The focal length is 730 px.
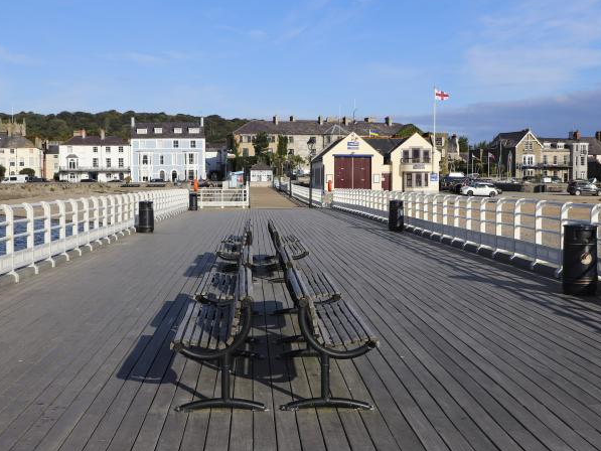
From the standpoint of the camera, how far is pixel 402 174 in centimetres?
7937

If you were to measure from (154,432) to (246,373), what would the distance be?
1.56 m

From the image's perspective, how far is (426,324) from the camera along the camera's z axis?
8.09 m

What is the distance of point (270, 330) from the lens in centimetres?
789

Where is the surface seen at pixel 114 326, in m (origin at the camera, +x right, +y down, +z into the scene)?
(-2.04, 1.11, 8.01)

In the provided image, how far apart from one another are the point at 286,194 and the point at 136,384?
6687 cm

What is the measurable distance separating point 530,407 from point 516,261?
8343 millimetres

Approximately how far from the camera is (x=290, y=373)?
6.12 meters

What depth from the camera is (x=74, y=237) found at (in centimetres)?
1586

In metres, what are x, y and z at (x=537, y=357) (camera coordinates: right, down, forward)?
(2.12, 1.19, 6.59)

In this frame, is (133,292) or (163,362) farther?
(133,292)

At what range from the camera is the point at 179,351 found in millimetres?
4980

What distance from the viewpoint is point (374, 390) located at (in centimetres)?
560

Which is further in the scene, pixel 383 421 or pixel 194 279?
pixel 194 279

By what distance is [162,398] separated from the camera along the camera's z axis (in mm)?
5397

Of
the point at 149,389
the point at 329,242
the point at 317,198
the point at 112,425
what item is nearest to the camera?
the point at 112,425

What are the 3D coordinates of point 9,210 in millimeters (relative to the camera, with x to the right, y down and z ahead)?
(-4393, -220, 11050)

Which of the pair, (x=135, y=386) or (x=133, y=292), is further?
(x=133, y=292)

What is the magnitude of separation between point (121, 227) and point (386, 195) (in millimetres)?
11568

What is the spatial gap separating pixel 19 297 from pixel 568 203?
8.32 m

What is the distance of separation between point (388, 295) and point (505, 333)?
2652mm

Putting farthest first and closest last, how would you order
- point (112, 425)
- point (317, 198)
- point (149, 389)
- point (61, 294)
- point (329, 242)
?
point (317, 198)
point (329, 242)
point (61, 294)
point (149, 389)
point (112, 425)

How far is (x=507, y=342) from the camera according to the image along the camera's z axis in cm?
720
